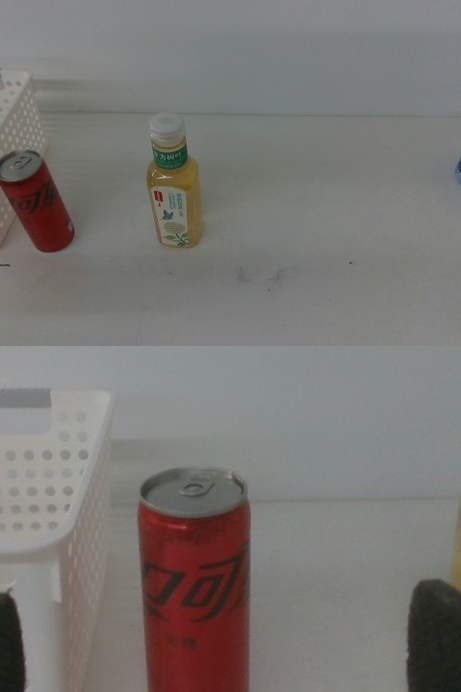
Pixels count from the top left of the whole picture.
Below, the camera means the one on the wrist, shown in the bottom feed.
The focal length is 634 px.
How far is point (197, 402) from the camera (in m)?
0.61
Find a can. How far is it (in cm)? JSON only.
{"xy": [194, 590], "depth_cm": 29.2}
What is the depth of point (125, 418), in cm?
61.0
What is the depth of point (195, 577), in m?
0.29
